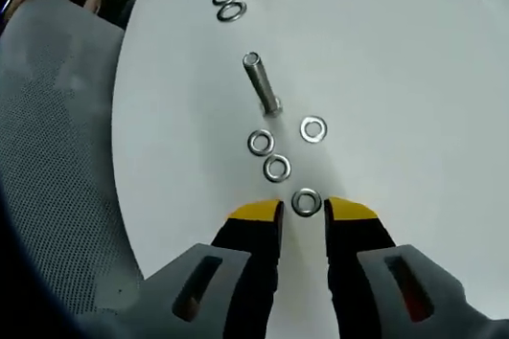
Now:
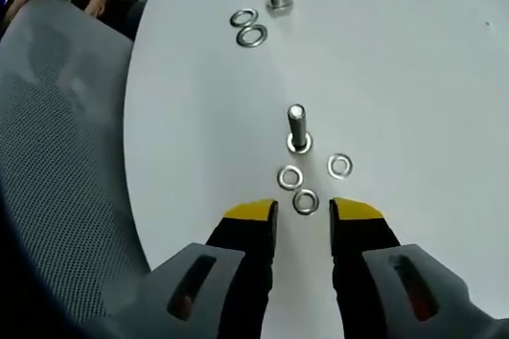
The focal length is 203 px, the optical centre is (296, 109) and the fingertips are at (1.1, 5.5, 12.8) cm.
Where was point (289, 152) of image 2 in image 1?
[262, 119]
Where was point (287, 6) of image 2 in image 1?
out of view
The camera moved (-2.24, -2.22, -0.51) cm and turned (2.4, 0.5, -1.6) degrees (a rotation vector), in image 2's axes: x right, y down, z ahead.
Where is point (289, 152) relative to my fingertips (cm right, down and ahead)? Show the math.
Same point in image 1: (262, 119)
Lens distortion: small
With the camera's turn undone = (262, 119) rotated by (-2.4, -0.5, 1.6) degrees = (260, 127)
Parallax in x = 260 - 289 = -29 px
Pixels from centre = 260 - 296 = -36 px
Depth = (focal length * move right - pixels from centre * move ahead) / parallax = (203 * (-2.24) - (-36) * (-0.51)) / (-29) = (-454.72 - 18.36) / (-29) = -473.08 / (-29) = 16.3 cm
Right of the camera = (x - centre x) * depth / focal length = (289 - 296) * 16.3 / 203 = -0.6 cm
Down from the camera = (y - centre y) * depth / focal length = (152 - 109) * 16.3 / 203 = 3.5 cm
Offset = (right, down, depth) - fingertips = (-0.6, 3.5, 16.3) - (1.1, 5.5, 12.8) = (-1.7, -2.0, 3.5) cm
If I closed now, would that point be between the fingertips? no
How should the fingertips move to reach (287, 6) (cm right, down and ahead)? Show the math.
Same point in image 1: out of view, so can't triangulate
Estimated depth ~ 21.9 cm
Right of the camera ~ -1.1 cm
Down from the camera ~ -12.3 cm
Offset = (right, down, depth) - fingertips = (-1.1, -12.3, 21.9) - (1.1, 5.5, 12.8) = (-2.2, -17.8, 9.1) cm
If I closed now, would that point be between the fingertips? no
